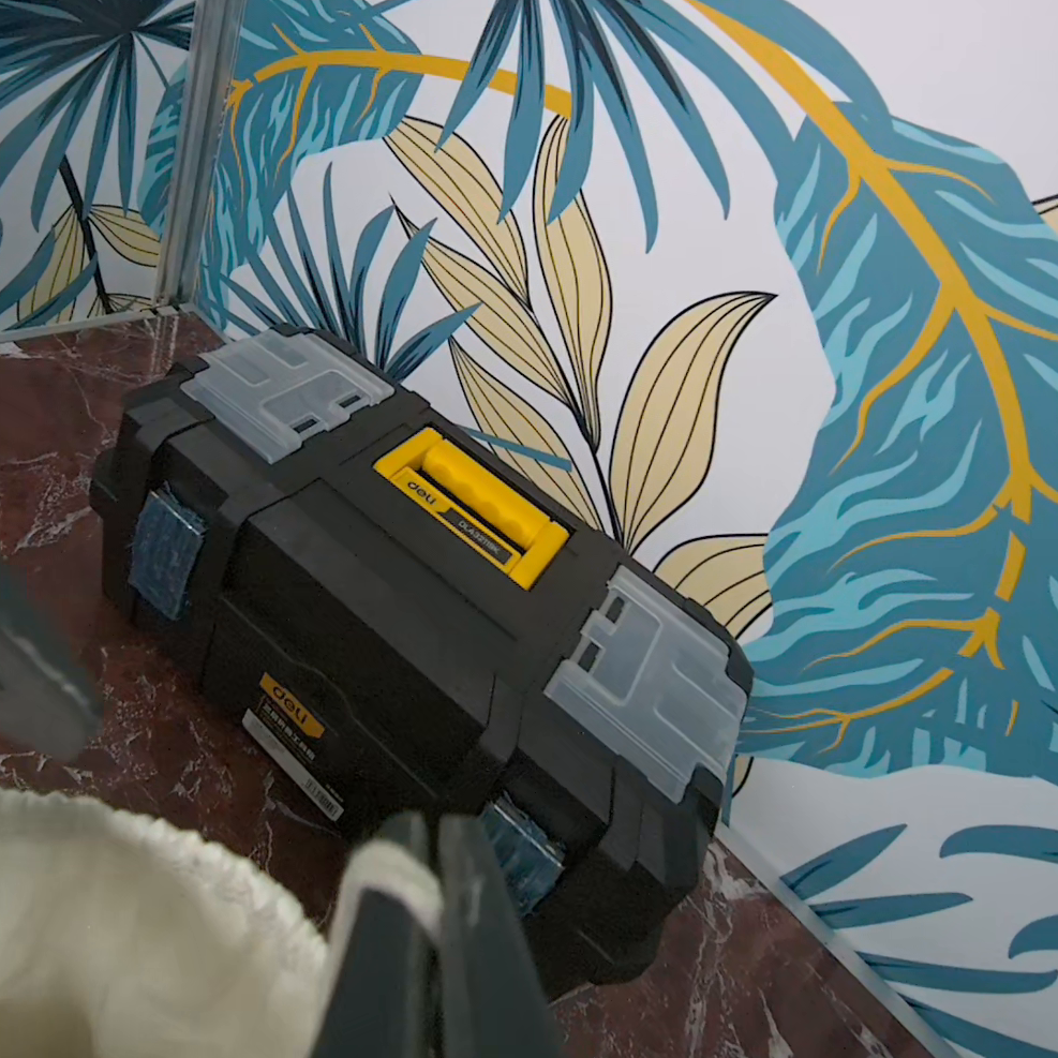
The estimate for the length of the toolbox is 0.385 metres.
The distance from the camera to the toolbox is 0.377 metres.
The toolbox measures 0.236 metres across.
